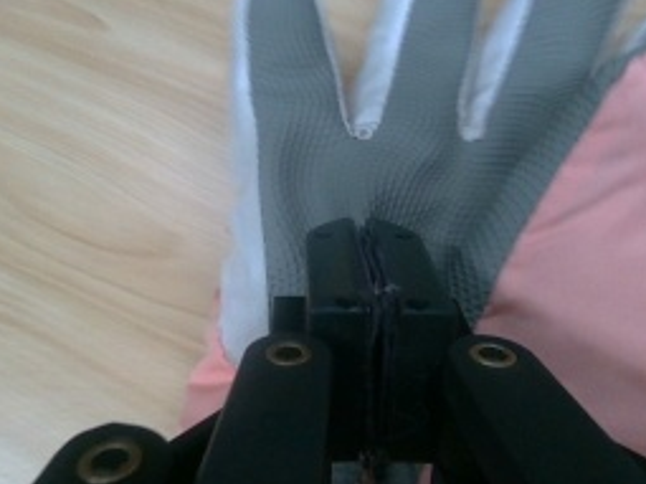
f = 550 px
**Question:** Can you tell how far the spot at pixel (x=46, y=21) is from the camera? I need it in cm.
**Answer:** 19.8 centimeters.

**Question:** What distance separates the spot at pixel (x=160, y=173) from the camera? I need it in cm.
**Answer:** 17.1 centimeters.

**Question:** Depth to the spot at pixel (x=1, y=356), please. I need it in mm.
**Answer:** 153 millimeters.

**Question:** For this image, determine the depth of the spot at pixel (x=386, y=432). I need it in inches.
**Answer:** 3.2 inches.

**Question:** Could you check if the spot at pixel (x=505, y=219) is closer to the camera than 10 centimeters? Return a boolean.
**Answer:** False

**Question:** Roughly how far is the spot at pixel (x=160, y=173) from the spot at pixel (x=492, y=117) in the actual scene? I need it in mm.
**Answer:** 102 millimeters.

